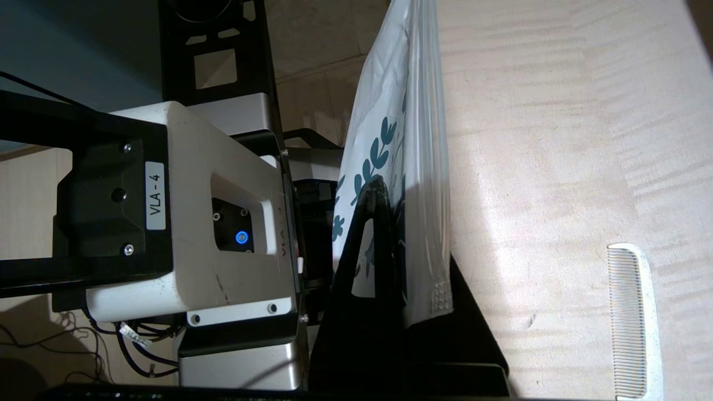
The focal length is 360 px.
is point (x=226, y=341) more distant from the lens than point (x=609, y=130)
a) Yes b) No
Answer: a
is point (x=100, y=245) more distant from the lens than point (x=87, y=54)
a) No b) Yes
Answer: a
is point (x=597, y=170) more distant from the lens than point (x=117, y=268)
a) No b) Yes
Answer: b
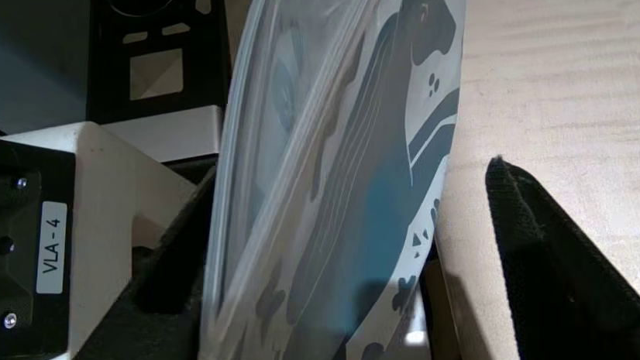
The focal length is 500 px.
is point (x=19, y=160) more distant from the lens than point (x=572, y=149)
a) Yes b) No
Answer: b
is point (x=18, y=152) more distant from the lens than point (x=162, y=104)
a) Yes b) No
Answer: b
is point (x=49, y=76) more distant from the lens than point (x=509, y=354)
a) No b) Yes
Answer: b
